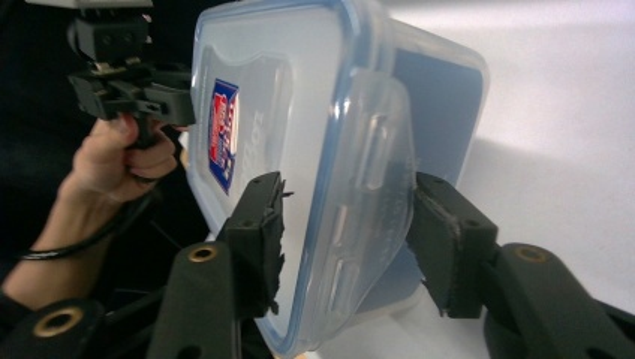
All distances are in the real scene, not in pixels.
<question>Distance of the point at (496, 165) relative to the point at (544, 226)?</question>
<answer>The distance is about 1.4 inches.</answer>
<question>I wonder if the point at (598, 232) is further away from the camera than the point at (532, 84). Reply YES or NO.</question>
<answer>NO</answer>
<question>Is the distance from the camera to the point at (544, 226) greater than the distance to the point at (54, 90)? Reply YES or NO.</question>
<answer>NO</answer>
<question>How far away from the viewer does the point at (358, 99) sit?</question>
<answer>Around 3.2 inches.</answer>
